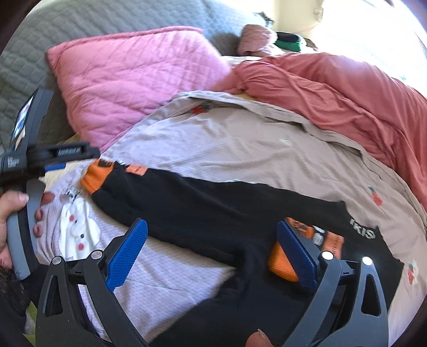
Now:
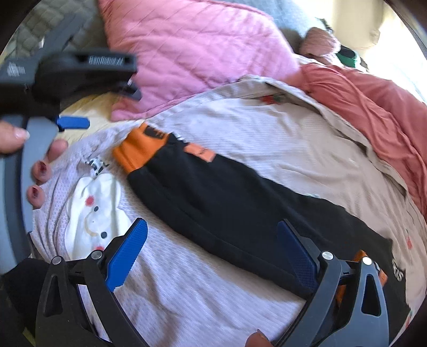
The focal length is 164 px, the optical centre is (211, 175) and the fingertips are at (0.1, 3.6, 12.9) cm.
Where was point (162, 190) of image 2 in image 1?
[112, 200]
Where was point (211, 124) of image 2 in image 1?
[146, 146]
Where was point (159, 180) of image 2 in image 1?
[110, 194]
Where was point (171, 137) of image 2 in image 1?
[116, 164]
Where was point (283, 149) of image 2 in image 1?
[204, 150]
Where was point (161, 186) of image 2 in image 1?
[111, 198]
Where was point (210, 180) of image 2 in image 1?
[143, 188]
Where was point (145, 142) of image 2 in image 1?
[99, 172]
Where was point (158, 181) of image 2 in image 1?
[109, 195]
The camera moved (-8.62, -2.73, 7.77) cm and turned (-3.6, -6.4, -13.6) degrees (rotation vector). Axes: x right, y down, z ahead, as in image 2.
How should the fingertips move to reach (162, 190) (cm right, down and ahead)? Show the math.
Match in image 1: (112, 200)
Lens distortion: too large to triangulate
Depth ~ 17.7 cm
Right of the camera ~ -5.6 cm
Down from the camera ~ 1.6 cm
Offset = (right, down, depth) - fingertips = (-5.6, 1.6, 17.7) - (0.1, 3.6, 12.9) = (-5.7, -2.0, 4.8) cm
Is that point where the fingertips would close? no
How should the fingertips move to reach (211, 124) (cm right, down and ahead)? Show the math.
Match in image 1: (146, 146)
Lens distortion: too large to triangulate
Depth ~ 27.9 cm
Right of the camera ~ -0.1 cm
Down from the camera ~ -9.1 cm
Offset = (right, down, depth) - fingertips = (-0.1, -9.1, 27.9) - (0.1, 3.6, 12.9) = (-0.2, -12.7, 15.0) cm
Is that point where the fingertips would close? no
